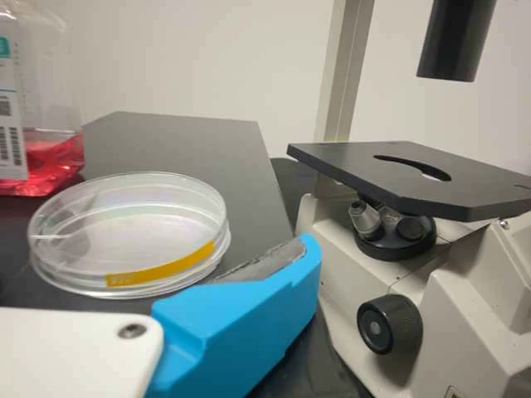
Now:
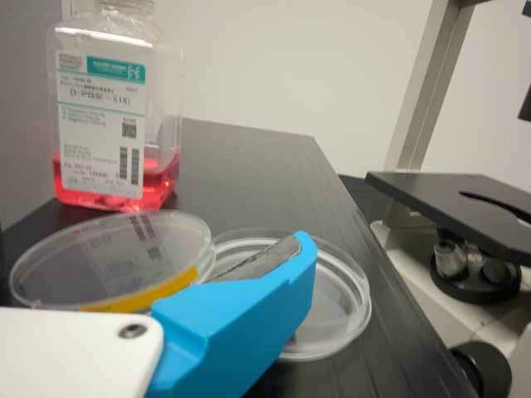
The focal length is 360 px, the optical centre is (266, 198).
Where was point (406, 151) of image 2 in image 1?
[331, 123]
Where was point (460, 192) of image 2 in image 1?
[374, 156]
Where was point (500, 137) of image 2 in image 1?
[448, 112]
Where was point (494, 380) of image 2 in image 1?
[404, 329]
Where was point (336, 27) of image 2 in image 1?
[279, 14]
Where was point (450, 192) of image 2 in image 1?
[365, 156]
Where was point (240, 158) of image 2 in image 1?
[167, 143]
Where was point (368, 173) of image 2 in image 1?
[290, 145]
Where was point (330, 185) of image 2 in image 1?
[255, 161]
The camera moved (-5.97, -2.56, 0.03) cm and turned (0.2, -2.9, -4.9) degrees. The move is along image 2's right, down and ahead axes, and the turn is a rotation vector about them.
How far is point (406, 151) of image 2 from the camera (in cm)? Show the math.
Match in image 1: (331, 123)
Lens distortion: small
Corrected for the turn = (331, 123) rotated by (-0.2, 2.9, 4.9) degrees = (356, 130)
Shift in x = 356 − 406 = -50 px
Pixels from centre = 356 − 266 = 90 px
Depth = (focal length × move right − pixels from centre × move ahead) ÷ shift = (360 × (-5.97) − 90 × 0.03) ÷ (-50) = (-2149.2 − 2.7) ÷ (-50) = -2151.9 ÷ (-50) = 43.0 cm
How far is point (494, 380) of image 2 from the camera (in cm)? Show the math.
Match in image 1: (404, 329)
Lens distortion: small
Corrected for the turn = (404, 329) rotated by (-0.2, 2.9, 4.9) degrees = (413, 345)
Shift in x = 413 − 494 = -81 px
Pixels from centre = 413 − 266 = 147 px
Depth = (focal length × move right − pixels from centre × move ahead) ÷ shift = (360 × (-5.97) − 147 × 0.03) ÷ (-81) = (-2149.2 − 4.41) ÷ (-81) = -2153.61 ÷ (-81) = 26.6 cm
